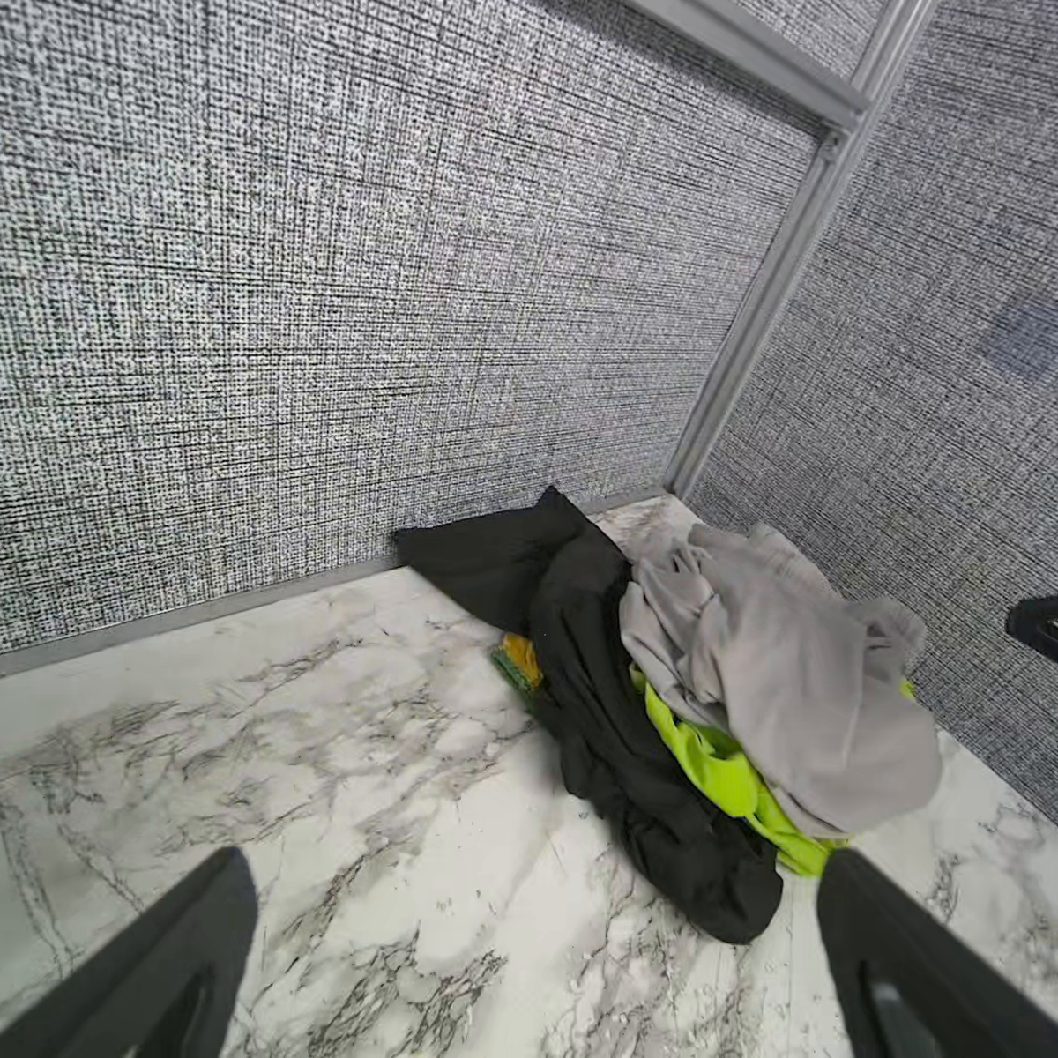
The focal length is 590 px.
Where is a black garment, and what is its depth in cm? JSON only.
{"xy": [678, 843], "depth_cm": 41.5}
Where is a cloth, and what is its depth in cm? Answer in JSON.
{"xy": [771, 663], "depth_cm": 43.7}
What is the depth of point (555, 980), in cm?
36.3
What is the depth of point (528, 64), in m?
0.432
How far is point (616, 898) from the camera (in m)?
0.410
